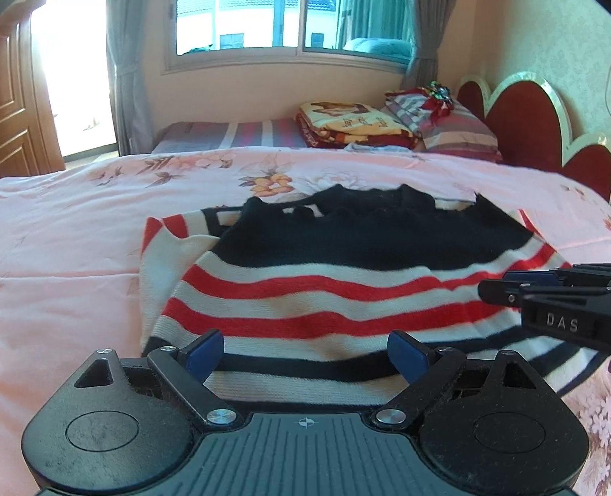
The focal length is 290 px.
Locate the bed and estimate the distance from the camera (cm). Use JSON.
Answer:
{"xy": [75, 236], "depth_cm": 27.1}

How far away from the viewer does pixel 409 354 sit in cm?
11.1

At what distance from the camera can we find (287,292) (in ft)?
0.670

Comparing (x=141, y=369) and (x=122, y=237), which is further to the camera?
(x=122, y=237)

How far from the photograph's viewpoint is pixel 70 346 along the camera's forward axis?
0.547 feet

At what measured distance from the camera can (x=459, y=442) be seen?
4.4 centimetres

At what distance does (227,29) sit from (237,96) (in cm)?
57.4

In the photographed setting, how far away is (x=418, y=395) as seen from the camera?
0.067 m

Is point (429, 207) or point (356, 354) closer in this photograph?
point (356, 354)

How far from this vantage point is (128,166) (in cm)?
40.4

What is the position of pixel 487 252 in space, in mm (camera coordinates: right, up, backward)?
(189, -2, -257)

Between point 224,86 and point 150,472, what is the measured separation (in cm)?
188.1

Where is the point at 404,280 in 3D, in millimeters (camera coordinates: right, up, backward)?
(76, -24, -210)

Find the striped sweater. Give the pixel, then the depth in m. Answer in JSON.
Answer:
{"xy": [345, 275], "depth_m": 0.212}

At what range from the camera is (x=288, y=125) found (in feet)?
5.152

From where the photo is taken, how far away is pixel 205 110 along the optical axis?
159.1 cm

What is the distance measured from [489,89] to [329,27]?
128.7 cm

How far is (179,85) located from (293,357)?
1.870 m

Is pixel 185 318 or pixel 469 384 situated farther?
pixel 185 318
